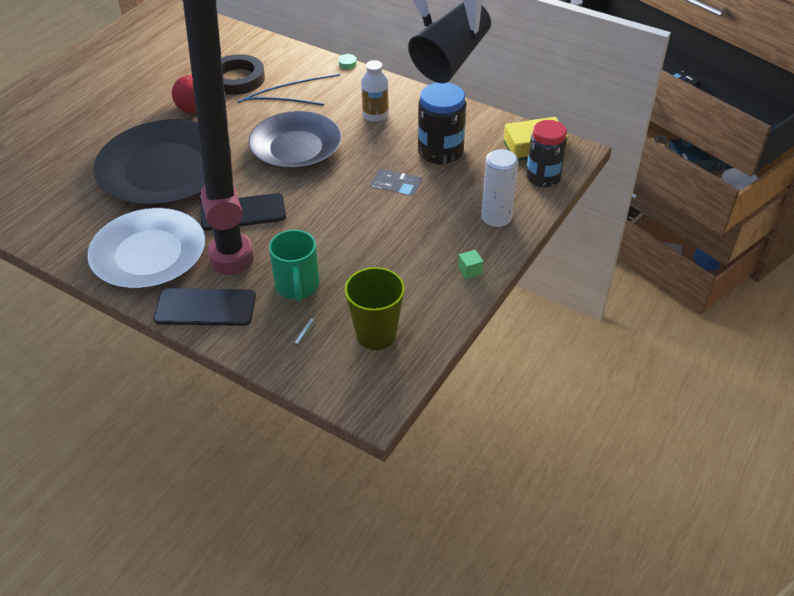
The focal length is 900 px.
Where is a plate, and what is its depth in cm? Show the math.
Position in the image: (294, 138)
Opposite edges: (248, 139), (340, 139)
Span in the image = 340 - 248 = 92 px
Actual span ≈ 17.5 cm
Depth = focal length * actual span / span in the image = 900 * 17.5 / 92 = 171.2 cm
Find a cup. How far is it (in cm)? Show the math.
Position in the image: (449, 40)
Opposite edges: (434, 21), (468, 56)
Span in the image = sqrt((468 - 434)^2 + (56 - 21)^2) = 49 px
Actual span ≈ 7.0 cm
Depth = focal length * actual span / span in the image = 900 * 7.0 / 49 = 128.6 cm
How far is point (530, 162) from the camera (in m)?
1.614
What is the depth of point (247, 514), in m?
1.929
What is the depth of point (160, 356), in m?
2.234
